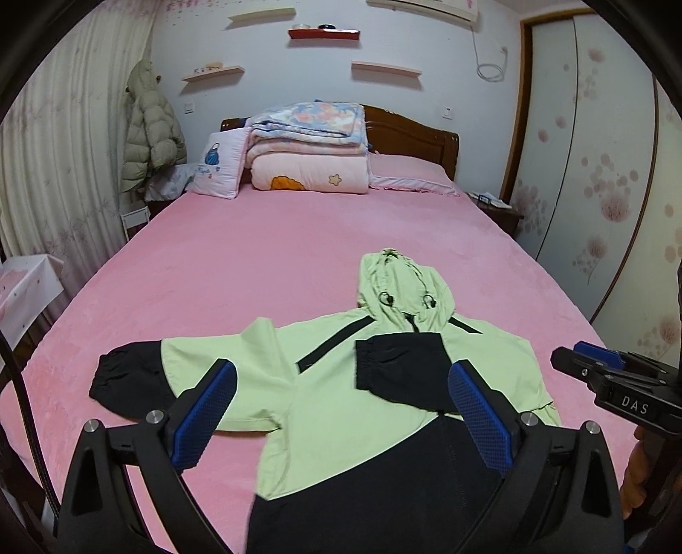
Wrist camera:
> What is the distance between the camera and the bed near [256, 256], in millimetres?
749 millimetres.
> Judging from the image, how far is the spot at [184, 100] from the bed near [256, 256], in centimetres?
188.4 centimetres.
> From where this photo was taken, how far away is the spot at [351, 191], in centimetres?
131.1 centimetres.
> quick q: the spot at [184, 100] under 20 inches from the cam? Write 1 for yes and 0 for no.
0
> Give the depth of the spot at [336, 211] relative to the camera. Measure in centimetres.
109.2 centimetres.
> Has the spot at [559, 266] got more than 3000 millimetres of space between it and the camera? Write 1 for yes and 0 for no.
0
